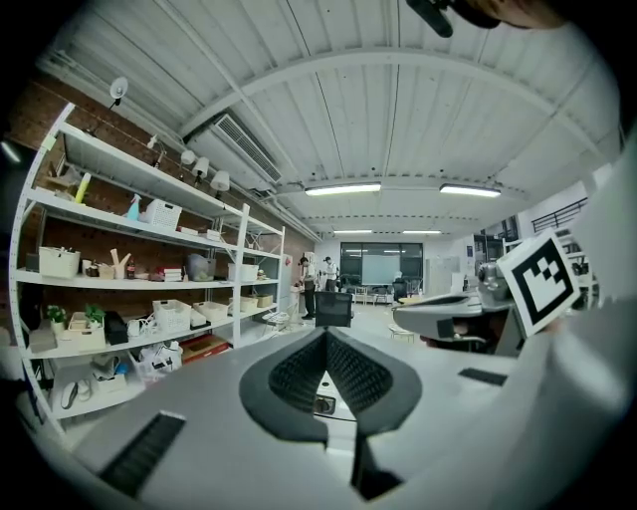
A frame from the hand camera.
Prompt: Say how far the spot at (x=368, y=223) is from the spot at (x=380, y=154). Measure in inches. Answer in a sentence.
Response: The 3D distance between the spot at (x=368, y=223) and the spot at (x=380, y=154) comes to 106.8 in.

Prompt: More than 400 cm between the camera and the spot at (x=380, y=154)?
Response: No.

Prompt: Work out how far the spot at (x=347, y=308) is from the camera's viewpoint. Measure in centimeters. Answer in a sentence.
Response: The camera is separated from the spot at (x=347, y=308) by 187.7 cm.

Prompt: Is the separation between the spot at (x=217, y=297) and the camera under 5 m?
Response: Yes.

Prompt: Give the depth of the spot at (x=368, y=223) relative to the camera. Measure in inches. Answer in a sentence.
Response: The spot at (x=368, y=223) appears at a camera distance of 176.8 in.

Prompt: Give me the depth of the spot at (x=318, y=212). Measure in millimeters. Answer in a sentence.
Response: From the viewpoint of this photo, the spot at (x=318, y=212) is 4265 mm away.

